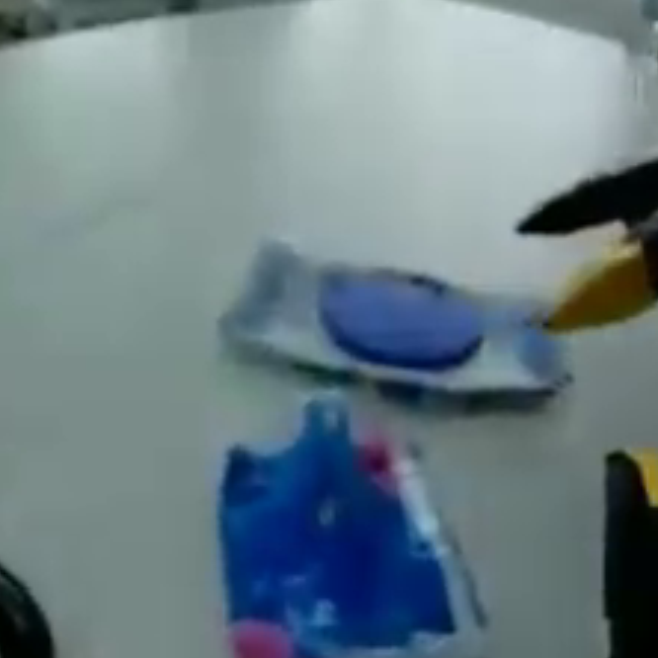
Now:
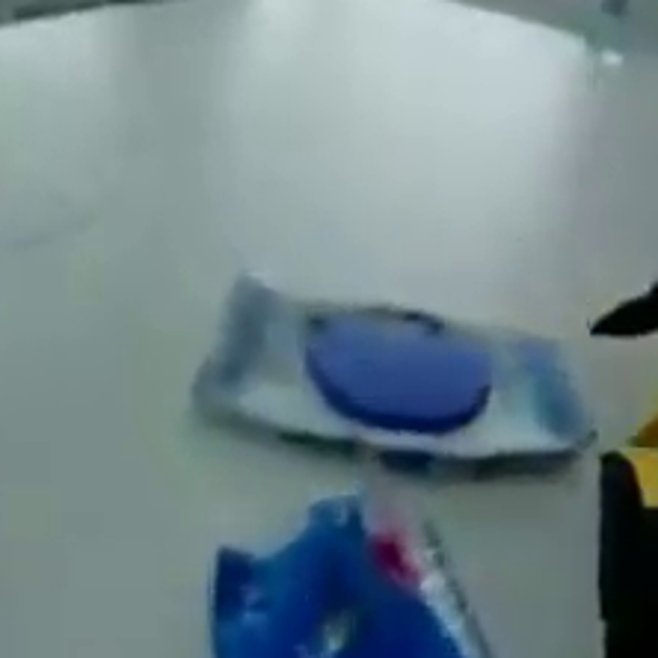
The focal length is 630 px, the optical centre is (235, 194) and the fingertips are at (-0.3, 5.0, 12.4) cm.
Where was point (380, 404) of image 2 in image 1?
[382, 345]
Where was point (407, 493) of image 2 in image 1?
[402, 421]
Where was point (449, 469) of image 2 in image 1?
[440, 402]
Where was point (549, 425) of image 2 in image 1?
[532, 368]
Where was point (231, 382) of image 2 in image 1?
[252, 323]
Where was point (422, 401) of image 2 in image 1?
[419, 344]
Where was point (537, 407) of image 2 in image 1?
[524, 355]
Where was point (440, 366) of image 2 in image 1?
[437, 317]
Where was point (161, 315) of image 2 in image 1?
[195, 285]
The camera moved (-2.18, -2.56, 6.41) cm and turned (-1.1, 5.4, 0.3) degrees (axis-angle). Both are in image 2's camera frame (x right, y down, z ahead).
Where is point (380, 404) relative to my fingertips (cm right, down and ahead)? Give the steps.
Same point in image 1: (382, 345)
Lens distortion: too large to triangulate
Depth ≈ 30.6 cm
Right of the camera ≈ 7.5 cm
Down from the camera ≈ 10.8 cm
From the fingertips = (right, down, depth) - fingertips = (7.5, 10.8, 30.6) - (-0.3, 5.0, 12.4) = (7.8, 5.8, 18.2) cm
Is that point where the fingertips would close? no
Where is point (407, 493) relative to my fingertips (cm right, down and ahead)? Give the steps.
Same point in image 1: (402, 421)
Lens distortion: too large to triangulate
Depth ≈ 26.9 cm
Right of the camera ≈ 8.2 cm
Down from the camera ≈ 14.3 cm
From the fingertips = (right, down, depth) - fingertips = (8.2, 14.3, 26.9) - (-0.3, 5.0, 12.4) = (8.5, 9.3, 14.5) cm
Is that point where the fingertips would close? no
